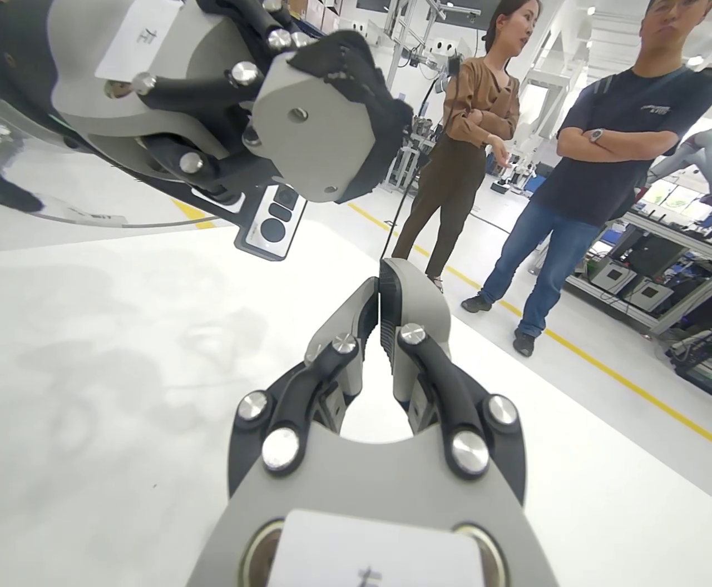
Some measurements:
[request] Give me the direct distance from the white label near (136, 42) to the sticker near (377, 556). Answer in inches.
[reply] 6.6 inches
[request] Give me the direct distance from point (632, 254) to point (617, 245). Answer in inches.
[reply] 6.5 inches
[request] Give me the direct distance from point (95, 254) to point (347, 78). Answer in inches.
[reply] 15.7 inches
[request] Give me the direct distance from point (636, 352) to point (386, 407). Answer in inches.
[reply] 110.9 inches
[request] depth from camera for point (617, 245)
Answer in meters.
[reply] 2.657 meters
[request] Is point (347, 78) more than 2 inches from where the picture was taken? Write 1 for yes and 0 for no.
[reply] 1
